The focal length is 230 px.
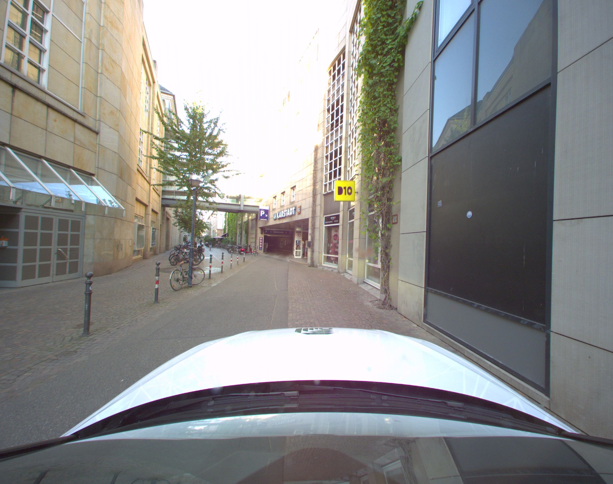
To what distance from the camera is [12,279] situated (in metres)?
6.68

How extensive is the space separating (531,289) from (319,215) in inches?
495

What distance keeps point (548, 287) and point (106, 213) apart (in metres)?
12.7

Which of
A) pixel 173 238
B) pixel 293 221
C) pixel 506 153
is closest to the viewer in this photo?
pixel 506 153

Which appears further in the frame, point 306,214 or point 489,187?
point 306,214

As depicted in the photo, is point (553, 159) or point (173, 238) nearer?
point (553, 159)

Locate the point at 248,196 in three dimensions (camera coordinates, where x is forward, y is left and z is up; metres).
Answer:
(25.73, 6.95, 4.88)

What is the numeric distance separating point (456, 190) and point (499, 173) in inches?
28.3

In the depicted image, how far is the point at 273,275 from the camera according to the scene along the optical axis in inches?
428

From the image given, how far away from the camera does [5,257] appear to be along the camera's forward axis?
21.9ft

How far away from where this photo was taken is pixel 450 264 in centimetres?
353

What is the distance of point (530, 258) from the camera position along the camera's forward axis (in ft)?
7.73

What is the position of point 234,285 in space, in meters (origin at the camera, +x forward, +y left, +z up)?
(8.41, 2.79, -1.62)

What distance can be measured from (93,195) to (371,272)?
10199 millimetres

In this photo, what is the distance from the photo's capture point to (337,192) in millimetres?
9099

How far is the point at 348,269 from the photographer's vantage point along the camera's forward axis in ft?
37.1

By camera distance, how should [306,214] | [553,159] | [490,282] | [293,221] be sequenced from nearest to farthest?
1. [553,159]
2. [490,282]
3. [306,214]
4. [293,221]

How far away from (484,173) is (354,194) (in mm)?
6439

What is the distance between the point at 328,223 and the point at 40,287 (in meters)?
12.1

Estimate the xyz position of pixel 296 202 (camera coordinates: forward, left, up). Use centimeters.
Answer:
(1801, 113, 297)

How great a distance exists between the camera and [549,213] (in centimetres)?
214

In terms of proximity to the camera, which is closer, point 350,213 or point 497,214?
point 497,214

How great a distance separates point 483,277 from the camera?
2.90 metres
